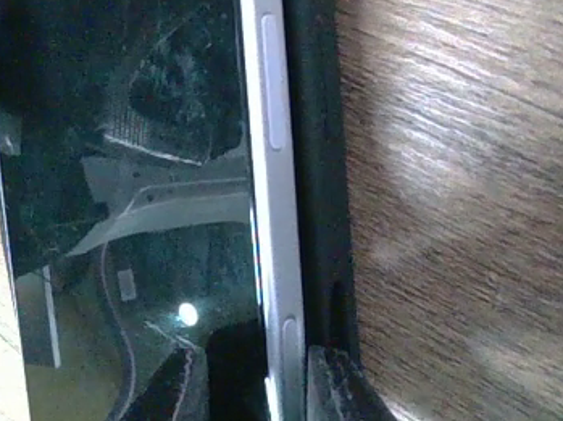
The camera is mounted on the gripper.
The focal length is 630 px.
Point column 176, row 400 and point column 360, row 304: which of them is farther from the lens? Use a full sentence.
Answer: Checking point column 176, row 400 against point column 360, row 304, the farther from the camera turns out to be point column 360, row 304.
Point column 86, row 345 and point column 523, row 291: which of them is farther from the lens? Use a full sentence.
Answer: Checking point column 86, row 345 against point column 523, row 291, the farther from the camera turns out to be point column 86, row 345.
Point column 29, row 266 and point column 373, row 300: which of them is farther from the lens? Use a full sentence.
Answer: Checking point column 29, row 266 against point column 373, row 300, the farther from the camera turns out to be point column 29, row 266.
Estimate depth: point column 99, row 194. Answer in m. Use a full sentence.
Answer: The estimated depth of point column 99, row 194 from the camera is 0.109 m.
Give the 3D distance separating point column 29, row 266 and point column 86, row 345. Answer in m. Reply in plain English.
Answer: Straight-line distance, point column 29, row 266 to point column 86, row 345: 0.021 m.
